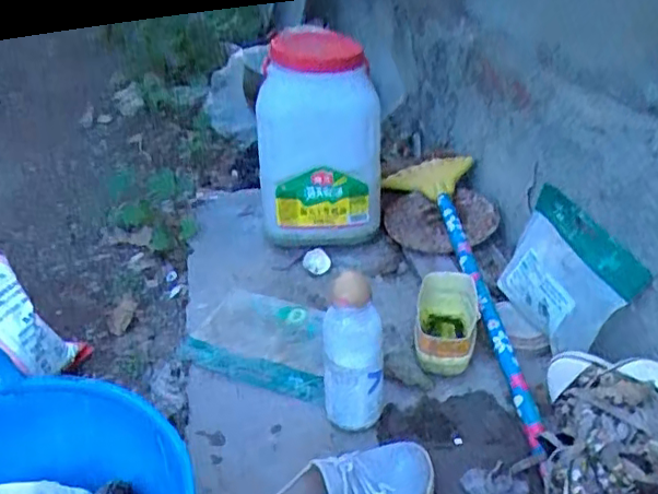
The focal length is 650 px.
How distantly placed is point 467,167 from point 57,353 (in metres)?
0.750

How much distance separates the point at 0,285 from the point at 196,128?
31.94 inches

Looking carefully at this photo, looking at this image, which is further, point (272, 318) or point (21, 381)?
point (272, 318)

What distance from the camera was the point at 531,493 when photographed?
2.211ft

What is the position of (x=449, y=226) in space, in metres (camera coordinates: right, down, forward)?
(0.191, -0.032, 1.024)

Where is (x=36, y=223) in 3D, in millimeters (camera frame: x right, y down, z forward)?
(-623, -50, 1381)

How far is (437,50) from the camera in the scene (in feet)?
4.400

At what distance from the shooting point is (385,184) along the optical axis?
1.122 metres

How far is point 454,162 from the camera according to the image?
118.0 cm

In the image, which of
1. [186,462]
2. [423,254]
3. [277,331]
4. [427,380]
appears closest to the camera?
[186,462]

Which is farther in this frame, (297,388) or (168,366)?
(168,366)

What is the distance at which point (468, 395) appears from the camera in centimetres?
79.8

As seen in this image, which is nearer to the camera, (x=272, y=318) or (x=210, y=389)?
(x=210, y=389)

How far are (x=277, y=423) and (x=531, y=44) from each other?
0.662 meters

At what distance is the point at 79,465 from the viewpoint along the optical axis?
676 millimetres

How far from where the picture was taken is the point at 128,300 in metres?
1.044

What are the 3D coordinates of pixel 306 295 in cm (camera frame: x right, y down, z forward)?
(-3.4, 7.3, 97.5)

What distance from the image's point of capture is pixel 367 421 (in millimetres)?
740

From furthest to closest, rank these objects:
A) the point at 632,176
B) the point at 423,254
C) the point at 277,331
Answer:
1. the point at 423,254
2. the point at 277,331
3. the point at 632,176

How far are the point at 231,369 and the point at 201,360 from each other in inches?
2.15

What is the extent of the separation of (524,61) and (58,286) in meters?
0.879

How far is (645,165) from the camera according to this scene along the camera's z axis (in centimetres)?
72.2

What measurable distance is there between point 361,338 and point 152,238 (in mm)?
580
